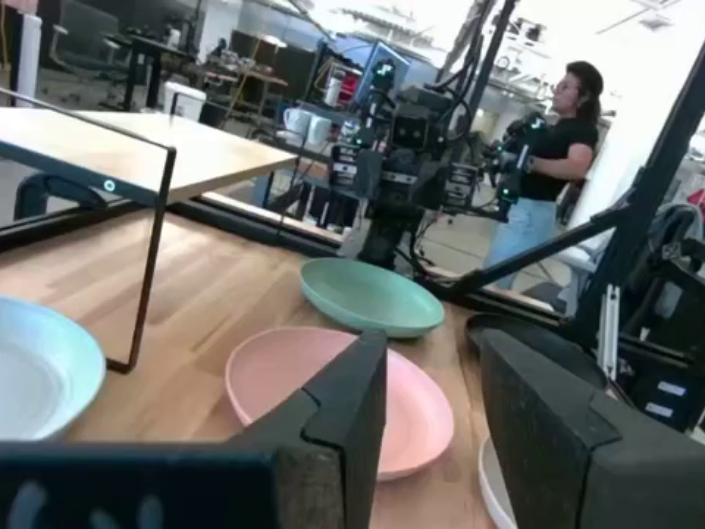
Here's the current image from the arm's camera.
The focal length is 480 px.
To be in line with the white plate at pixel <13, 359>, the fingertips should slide 29.0cm to the left.
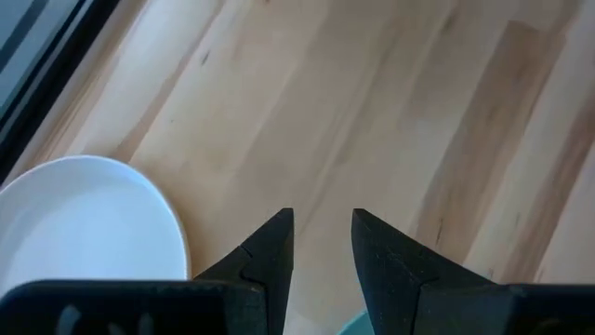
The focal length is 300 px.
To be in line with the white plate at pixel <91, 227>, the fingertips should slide 18.1cm to the left.
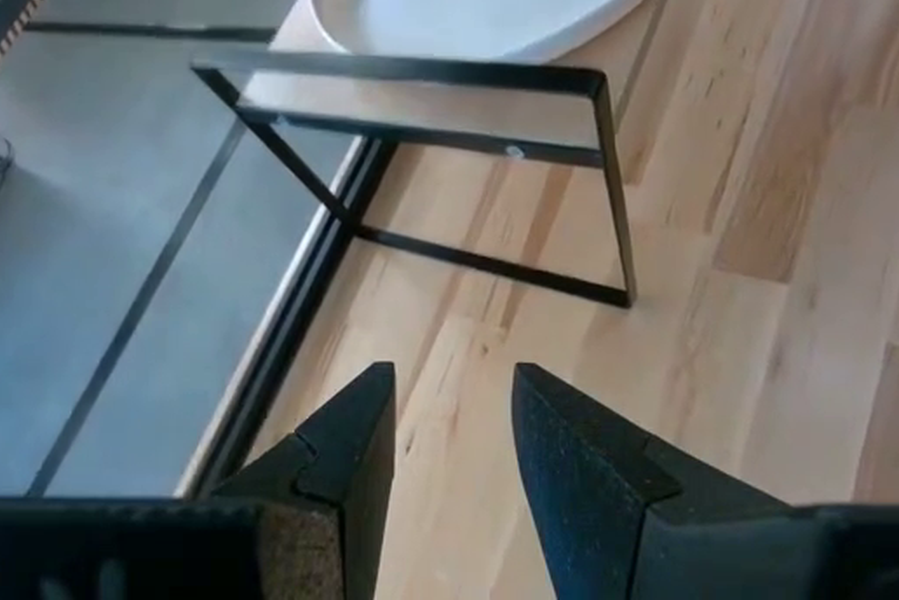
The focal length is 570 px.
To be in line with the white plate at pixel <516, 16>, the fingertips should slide 3.5cm to the right.
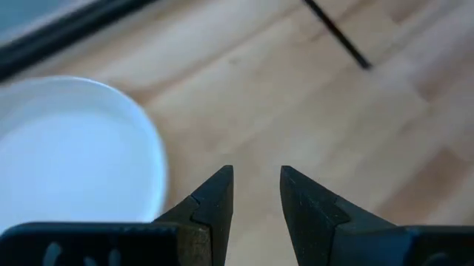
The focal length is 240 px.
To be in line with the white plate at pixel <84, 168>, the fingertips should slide 15.3cm to the left.
